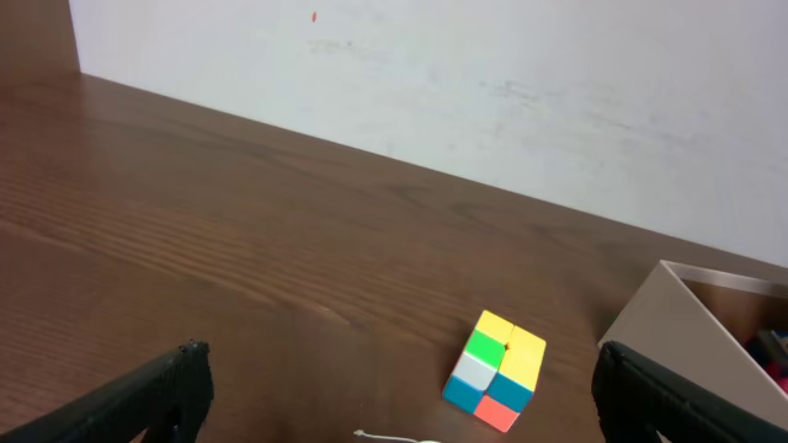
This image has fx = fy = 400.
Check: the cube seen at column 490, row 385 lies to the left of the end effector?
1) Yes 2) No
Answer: 2
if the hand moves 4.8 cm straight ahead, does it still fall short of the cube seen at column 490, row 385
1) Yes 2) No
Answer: 1
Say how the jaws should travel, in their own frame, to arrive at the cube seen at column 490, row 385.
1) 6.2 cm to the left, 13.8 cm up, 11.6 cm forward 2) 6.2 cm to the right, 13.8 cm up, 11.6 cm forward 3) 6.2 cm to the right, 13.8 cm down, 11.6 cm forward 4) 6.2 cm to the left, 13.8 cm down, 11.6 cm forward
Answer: 3
